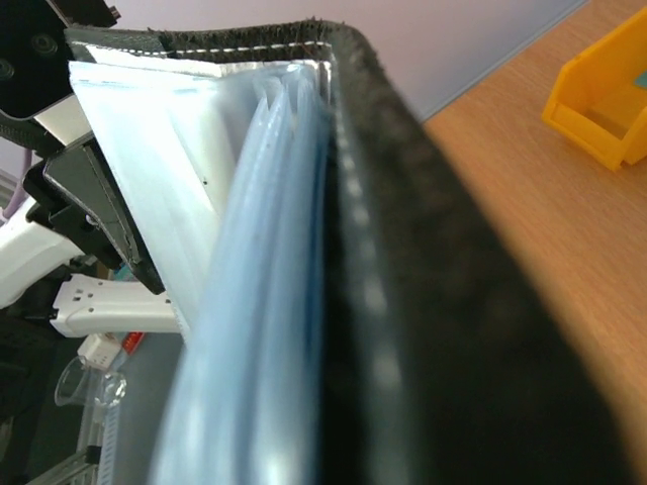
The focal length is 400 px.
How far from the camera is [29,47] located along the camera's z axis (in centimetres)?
14.6

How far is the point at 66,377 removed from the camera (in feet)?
2.432

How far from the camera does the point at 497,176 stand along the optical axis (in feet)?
1.711

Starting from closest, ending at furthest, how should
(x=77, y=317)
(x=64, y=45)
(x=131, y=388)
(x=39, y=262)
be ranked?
(x=64, y=45) < (x=39, y=262) < (x=77, y=317) < (x=131, y=388)

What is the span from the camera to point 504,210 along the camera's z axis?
491mm

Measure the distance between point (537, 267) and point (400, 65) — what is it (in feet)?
1.320

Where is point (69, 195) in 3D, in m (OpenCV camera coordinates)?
(-0.101, -0.018, 0.159)

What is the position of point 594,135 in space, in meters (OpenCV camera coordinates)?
(0.298, -0.113, 0.427)

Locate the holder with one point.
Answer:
[445,303]

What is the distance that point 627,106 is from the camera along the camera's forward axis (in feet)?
1.514

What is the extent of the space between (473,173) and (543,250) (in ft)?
0.501

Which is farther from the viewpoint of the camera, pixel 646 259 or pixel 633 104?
pixel 633 104

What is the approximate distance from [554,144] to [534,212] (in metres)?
0.100

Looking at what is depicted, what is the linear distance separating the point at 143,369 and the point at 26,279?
1.509ft

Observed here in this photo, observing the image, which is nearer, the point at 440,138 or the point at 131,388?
the point at 440,138

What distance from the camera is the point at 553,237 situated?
0.440 metres

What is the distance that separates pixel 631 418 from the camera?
0.323 m

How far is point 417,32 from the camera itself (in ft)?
2.049
